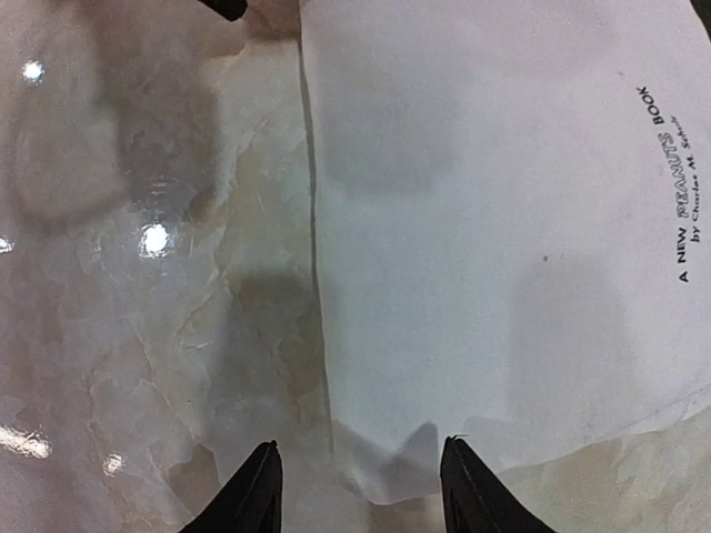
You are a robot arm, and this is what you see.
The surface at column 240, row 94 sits 0.14 m from the camera.
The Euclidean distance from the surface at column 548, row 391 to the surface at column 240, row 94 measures 0.17 m.
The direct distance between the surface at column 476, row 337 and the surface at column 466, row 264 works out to 0.03 m.
